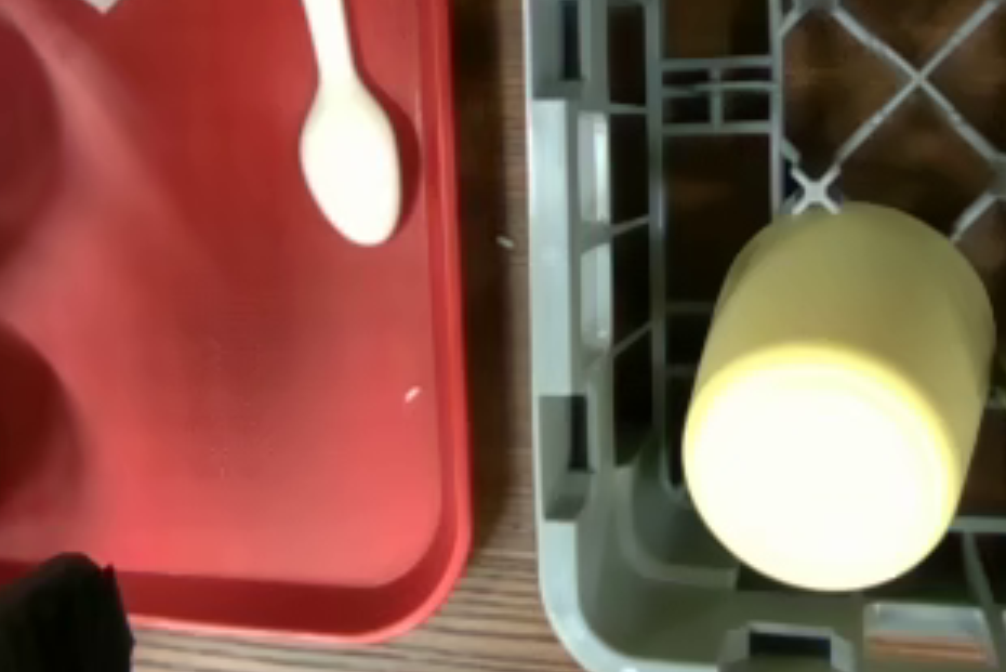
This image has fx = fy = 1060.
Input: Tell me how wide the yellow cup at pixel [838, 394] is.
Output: ~2.3 in.
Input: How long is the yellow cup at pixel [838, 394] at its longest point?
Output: ~3.3 in.
